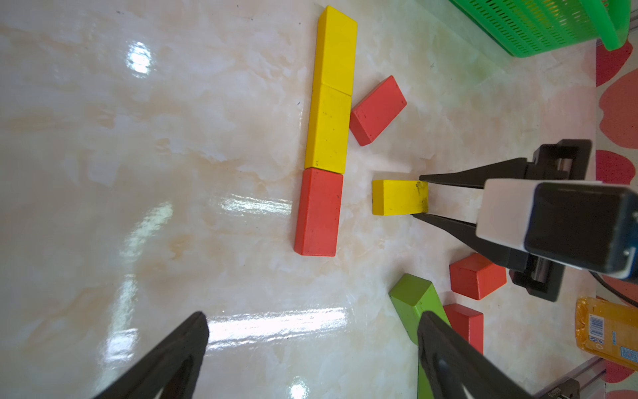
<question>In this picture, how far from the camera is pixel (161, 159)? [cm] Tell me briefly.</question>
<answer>The depth of pixel (161, 159) is 13.1 cm.</answer>
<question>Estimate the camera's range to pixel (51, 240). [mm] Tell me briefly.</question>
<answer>In camera coordinates, pixel (51, 240) has a depth of 110 mm.</answer>
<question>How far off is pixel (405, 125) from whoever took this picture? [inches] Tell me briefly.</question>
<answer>Pixel (405, 125) appears at a camera distance of 9.0 in.</answer>
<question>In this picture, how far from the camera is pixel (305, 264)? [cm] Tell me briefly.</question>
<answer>In camera coordinates, pixel (305, 264) has a depth of 17.3 cm.</answer>
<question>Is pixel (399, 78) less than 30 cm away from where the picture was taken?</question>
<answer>yes</answer>
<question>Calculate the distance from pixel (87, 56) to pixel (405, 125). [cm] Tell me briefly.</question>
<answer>As the crow flies, pixel (87, 56) to pixel (405, 125) is 24.0 cm.</answer>
